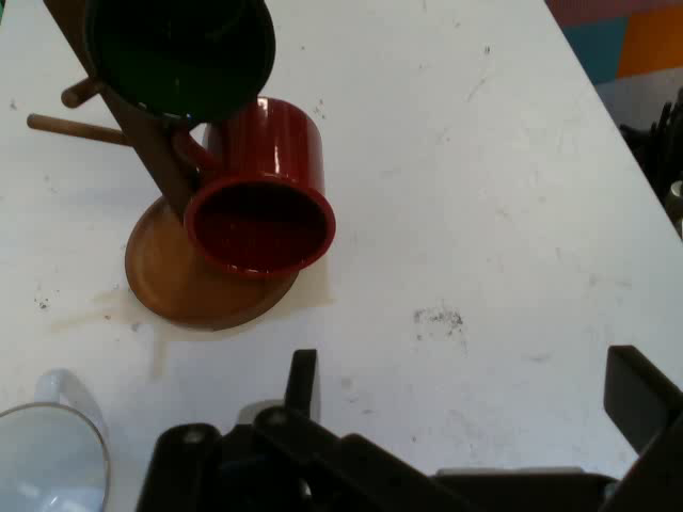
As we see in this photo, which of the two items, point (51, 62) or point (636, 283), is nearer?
point (636, 283)

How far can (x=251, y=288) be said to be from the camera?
0.494 m

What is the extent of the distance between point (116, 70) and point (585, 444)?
0.343 metres

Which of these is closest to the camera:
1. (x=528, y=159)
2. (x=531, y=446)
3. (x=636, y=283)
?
(x=531, y=446)

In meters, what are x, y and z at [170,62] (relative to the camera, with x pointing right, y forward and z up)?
(-0.094, 0.354, 0.105)

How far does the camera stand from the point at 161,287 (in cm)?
51.5

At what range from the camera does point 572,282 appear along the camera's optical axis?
46.1 cm

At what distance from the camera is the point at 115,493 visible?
0.438 m

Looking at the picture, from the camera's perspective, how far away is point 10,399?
494 mm

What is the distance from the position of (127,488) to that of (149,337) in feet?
0.371

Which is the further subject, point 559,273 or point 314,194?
point 559,273

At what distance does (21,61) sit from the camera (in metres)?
0.737

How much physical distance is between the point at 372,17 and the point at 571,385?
43.1 cm

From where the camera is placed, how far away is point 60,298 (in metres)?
0.540

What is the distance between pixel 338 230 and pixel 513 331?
6.35 inches

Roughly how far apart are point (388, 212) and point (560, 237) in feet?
0.438

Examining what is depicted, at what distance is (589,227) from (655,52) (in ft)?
2.967

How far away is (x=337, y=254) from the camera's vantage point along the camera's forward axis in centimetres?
51.3

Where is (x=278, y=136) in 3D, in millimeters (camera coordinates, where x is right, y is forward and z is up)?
(-42, 427, 79)

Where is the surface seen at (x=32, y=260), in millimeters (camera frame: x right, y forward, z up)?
(-270, 569, -5)

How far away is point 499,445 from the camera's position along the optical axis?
16.05 inches

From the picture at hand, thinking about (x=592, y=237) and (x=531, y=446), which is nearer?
(x=531, y=446)

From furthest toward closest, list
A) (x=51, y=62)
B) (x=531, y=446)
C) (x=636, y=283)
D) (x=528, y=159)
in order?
(x=51, y=62) → (x=528, y=159) → (x=636, y=283) → (x=531, y=446)
